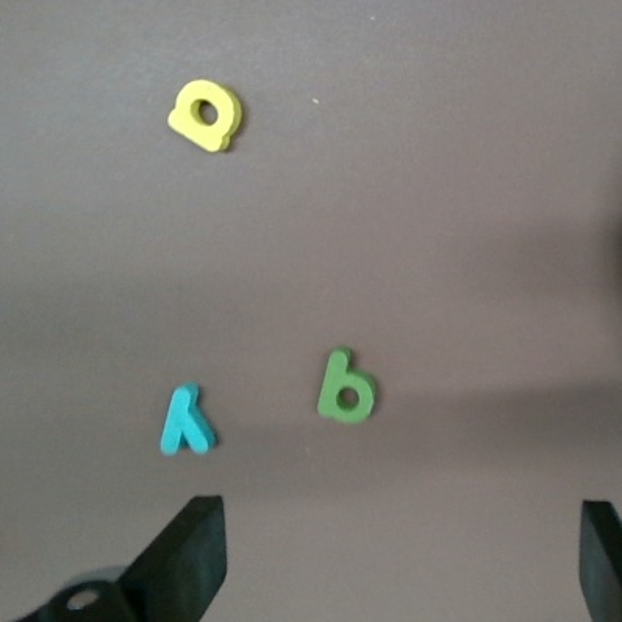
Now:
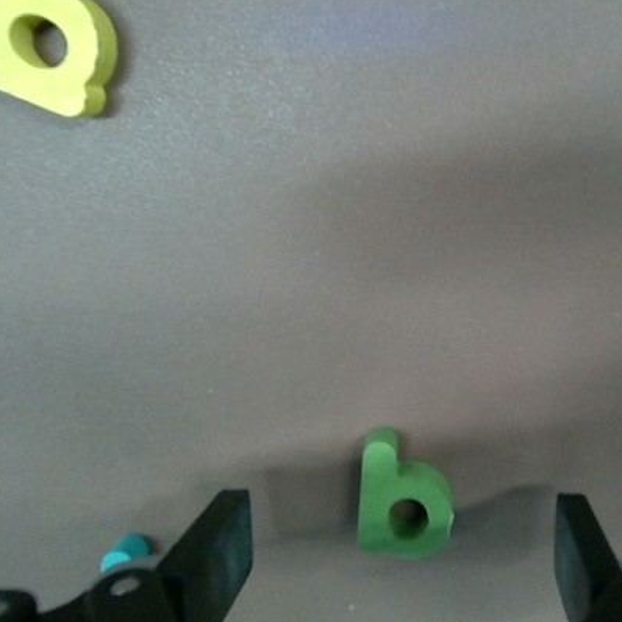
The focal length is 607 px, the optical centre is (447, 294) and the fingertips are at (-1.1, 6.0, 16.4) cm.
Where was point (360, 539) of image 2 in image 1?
[319, 409]
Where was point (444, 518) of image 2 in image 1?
[368, 401]
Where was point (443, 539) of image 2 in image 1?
[366, 413]
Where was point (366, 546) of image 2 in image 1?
[322, 413]
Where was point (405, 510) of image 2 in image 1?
[347, 393]
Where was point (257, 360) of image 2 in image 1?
[281, 296]
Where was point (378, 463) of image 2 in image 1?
[336, 364]
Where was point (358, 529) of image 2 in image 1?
[319, 403]
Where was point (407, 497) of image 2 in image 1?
[349, 386]
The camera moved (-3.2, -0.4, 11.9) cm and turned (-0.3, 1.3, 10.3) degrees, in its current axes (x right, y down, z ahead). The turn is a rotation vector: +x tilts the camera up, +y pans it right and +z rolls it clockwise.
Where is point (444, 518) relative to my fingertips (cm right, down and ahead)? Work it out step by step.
In image 1: (368, 401)
Lens distortion: small
With the camera's turn undone = (368, 401) rotated by (0.3, -1.3, -10.3) degrees = (374, 412)
Disparity in y = 412 - 518 = -106 px
Pixels from centre = 412 - 294 = 118 px
Depth = (focal length · move down - pixels from centre · move ahead) / disparity = (607 · (-0.4) - 118 · 11.9) / (-106) = (-242.8 - 1404.2) / (-106) = -1647 / (-106) = 15.5 cm
Right of the camera = (x - centre x) · depth / focal length = (444 - 447) · 15.5 / 607 = -0.1 cm
Down from the camera = (y - centre y) · depth / focal length = (518 - 294) · 15.5 / 607 = 5.7 cm
Offset = (right, down, depth) - fingertips = (-0.1, 5.7, 15.5) - (-1.1, 6.0, 16.4) = (1.0, -0.3, -0.9) cm
Between the fingers? yes
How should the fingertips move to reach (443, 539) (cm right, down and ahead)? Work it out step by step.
In image 1: (366, 413)
Lens distortion: small
With the camera's turn undone = (366, 413) rotated by (0.3, -1.3, -10.3) degrees = (374, 424)
Disparity in y = 424 - 539 = -115 px
Pixels from centre = 424 - 294 = 130 px
Depth = (focal length · move down - pixels from centre · move ahead) / disparity = (607 · (-0.4) - 130 · 11.9) / (-115) = (-242.8 - 1547) / (-115) = -1789.8 / (-115) = 15.6 cm
Right of the camera = (x - centre x) · depth / focal length = (443 - 447) · 15.6 / 607 = -0.1 cm
Down from the camera = (y - centre y) · depth / focal length = (539 - 294) · 15.6 / 607 = 6.3 cm
Offset = (right, down, depth) - fingertips = (-0.1, 6.3, 15.6) - (-1.1, 6.0, 16.4) = (1.0, 0.3, -0.8) cm
Between the fingers? yes
